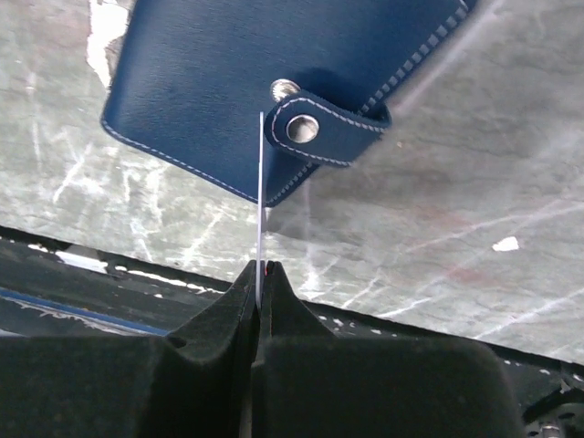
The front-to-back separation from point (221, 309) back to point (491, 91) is 3.5 centimetres.
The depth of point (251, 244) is 19.6 centimetres.
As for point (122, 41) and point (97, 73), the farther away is point (97, 73).
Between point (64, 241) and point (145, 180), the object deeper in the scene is point (64, 241).
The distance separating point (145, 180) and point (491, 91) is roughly 14.1 centimetres.
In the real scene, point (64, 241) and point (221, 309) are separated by 17.2 centimetres, point to point.
